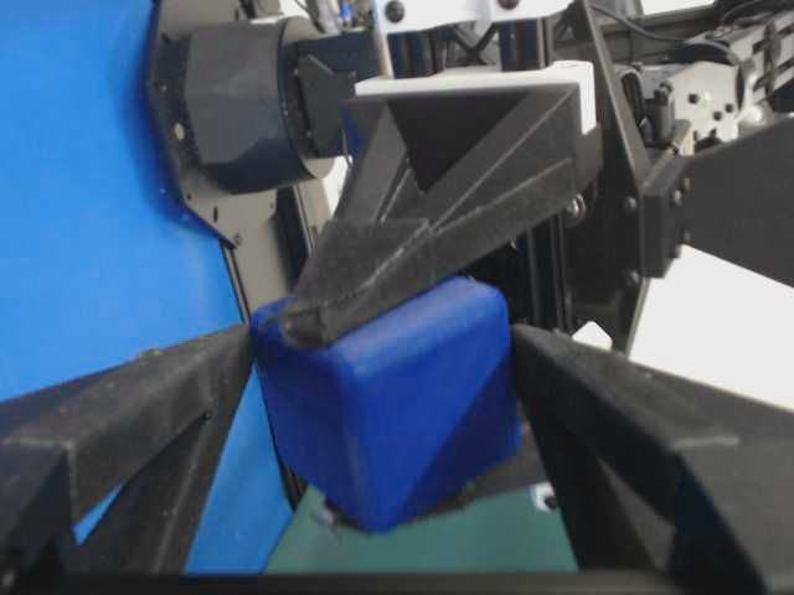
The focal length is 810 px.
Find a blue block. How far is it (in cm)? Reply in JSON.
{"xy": [392, 415], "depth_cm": 14.6}
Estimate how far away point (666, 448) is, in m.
0.09
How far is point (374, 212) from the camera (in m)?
0.17
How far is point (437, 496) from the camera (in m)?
0.16
